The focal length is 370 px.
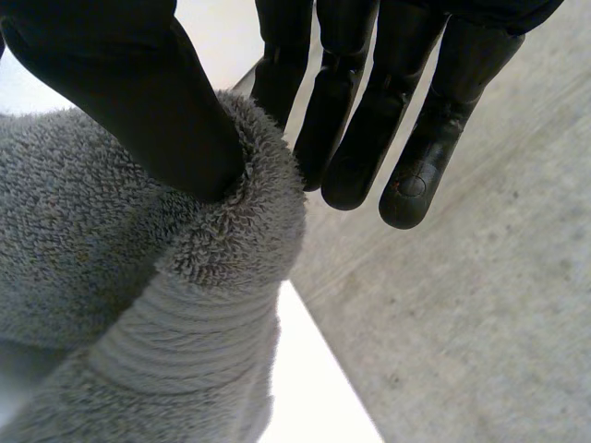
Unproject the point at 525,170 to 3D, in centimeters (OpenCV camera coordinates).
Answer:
(38.7, -8.0, 59.8)

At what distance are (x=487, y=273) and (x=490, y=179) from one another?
16.1cm

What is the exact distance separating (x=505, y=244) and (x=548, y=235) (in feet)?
0.201

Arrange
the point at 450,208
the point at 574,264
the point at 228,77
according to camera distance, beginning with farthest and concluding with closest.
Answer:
the point at 228,77
the point at 450,208
the point at 574,264

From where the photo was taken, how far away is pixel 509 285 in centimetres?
57.6

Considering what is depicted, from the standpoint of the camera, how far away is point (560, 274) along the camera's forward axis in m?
0.546

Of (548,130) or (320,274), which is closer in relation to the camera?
(548,130)

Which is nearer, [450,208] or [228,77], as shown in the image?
[450,208]

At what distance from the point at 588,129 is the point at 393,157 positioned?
0.305 metres

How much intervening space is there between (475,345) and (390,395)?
168 mm

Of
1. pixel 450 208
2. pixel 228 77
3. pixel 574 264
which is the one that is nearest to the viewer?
pixel 574 264

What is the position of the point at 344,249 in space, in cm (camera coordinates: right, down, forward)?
(10.5, 6.2, 72.6)

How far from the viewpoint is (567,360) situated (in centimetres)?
52.2

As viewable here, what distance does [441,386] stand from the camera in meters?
0.593

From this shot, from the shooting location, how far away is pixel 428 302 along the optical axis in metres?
0.630

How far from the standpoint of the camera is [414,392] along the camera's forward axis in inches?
24.05

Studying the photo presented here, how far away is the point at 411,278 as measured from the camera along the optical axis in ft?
2.141

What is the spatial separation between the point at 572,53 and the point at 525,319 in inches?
17.55

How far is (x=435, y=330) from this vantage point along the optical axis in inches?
24.22

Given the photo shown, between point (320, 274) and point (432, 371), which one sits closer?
point (432, 371)

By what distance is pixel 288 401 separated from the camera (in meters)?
0.478

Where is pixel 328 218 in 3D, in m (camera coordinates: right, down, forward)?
(0.075, 0.000, 0.757)

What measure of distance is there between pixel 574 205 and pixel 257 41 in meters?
0.755
